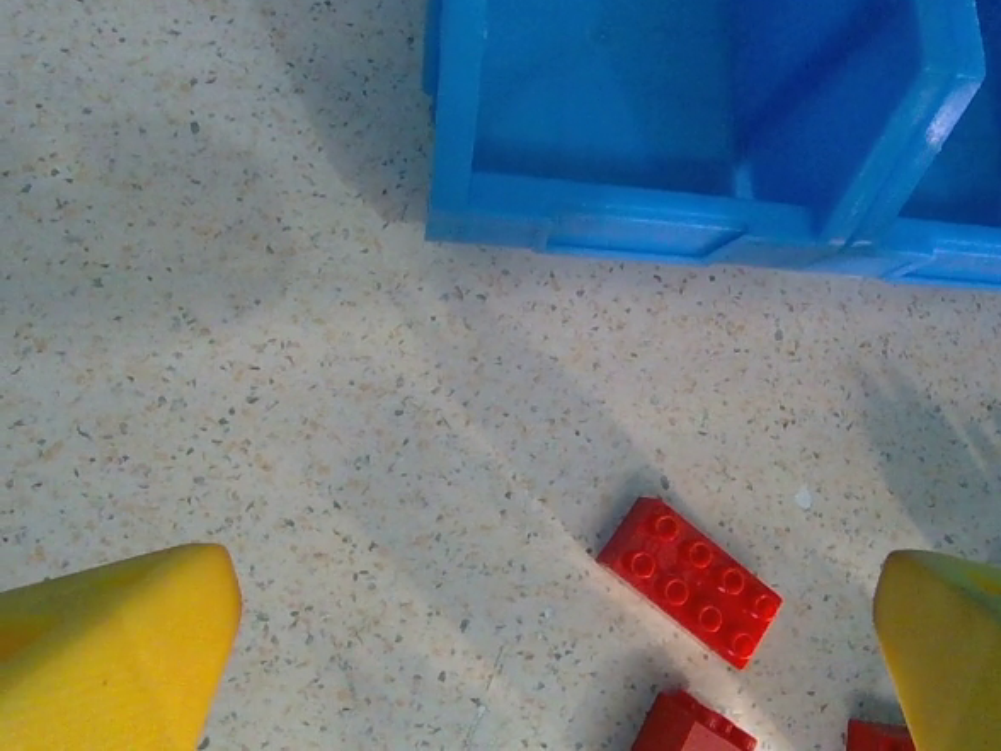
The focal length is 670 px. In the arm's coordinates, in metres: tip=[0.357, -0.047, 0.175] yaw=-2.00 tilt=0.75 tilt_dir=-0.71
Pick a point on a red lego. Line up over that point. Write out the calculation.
Red lego: at (656, 550)
Spot straight below the gripper: (449, 533)
Gap right in the image ~ 0.073 m
Gap up in the image ~ -0.006 m
Image right, in the arm's axes = (cos(yaw), sin(yaw)) = (cos(-2.00), sin(-2.00)) = (-0.416, -0.909)
Image up, in the arm's axes = (-sin(yaw), cos(yaw)) = (0.909, -0.416)
Move = gap right * image right + gap up * image up = 0.073 * (-0.416, -0.909) + (-0.006) * (0.909, -0.416) = (-0.036, -0.064) m
Goal = tip + move = (0.357, -0.047) + (-0.036, -0.064) = (0.321, -0.111) m
Length of the move = sqrt((-0.036)**2 + (-0.064)**2) = 0.073 m
Lined up before moving (within 0.02 m)? 0.073 >= 0.02, so no
